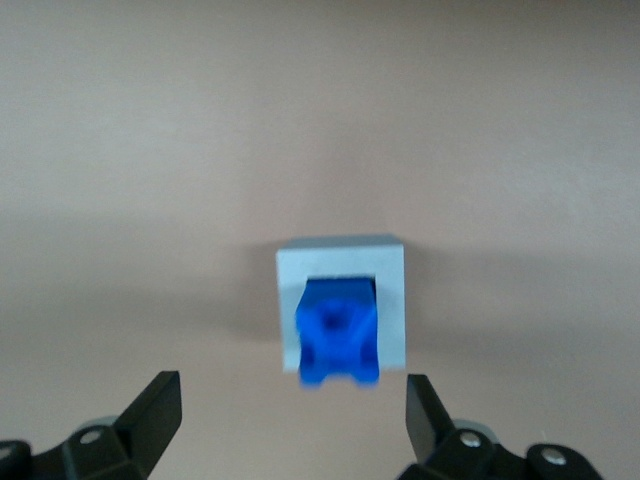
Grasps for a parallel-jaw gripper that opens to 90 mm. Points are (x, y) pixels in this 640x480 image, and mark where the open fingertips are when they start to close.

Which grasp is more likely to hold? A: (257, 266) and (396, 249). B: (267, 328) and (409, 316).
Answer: B

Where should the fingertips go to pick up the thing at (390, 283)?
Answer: [[269, 335], [409, 321]]

